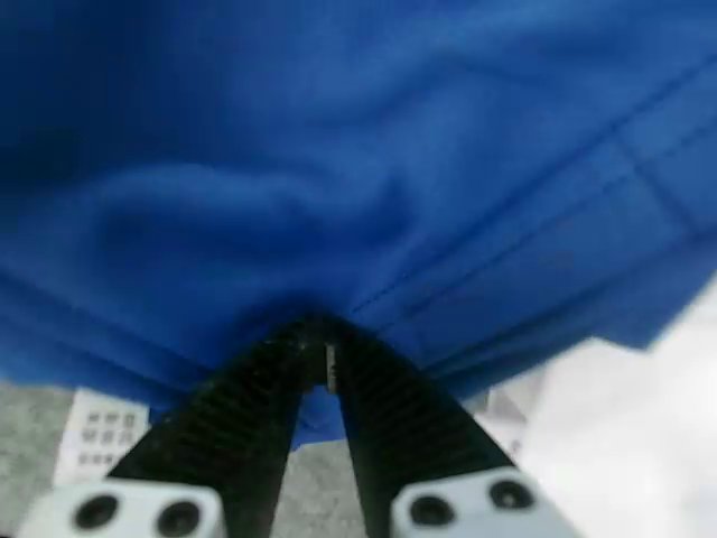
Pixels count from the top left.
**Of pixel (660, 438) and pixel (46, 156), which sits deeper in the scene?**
Pixel (660, 438)

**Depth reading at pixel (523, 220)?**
117 mm

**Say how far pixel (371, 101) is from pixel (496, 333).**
63 mm

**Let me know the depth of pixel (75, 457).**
179 mm

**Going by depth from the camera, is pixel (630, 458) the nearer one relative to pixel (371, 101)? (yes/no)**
No

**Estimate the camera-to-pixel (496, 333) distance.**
126 mm

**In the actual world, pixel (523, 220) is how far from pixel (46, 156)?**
111 mm

